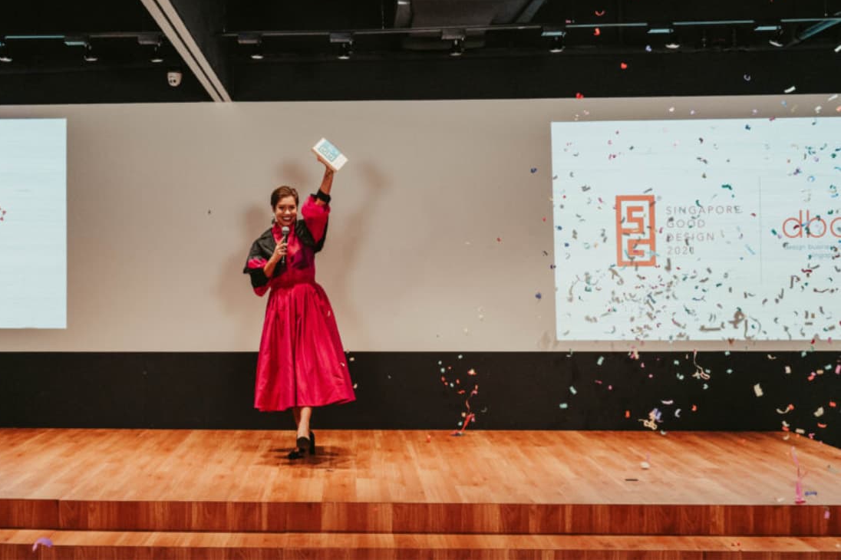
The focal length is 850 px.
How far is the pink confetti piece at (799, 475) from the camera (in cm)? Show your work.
Edges: (795, 447), (800, 504)
Real size: about 22.9 cm
Size in pixels = sqrt((800 - 795)^2 + (504 - 447)^2) = 57 px
Distance from the camera = focal length * real size / size in pixels = 850 * 22.9 / 57 = 341.5 cm
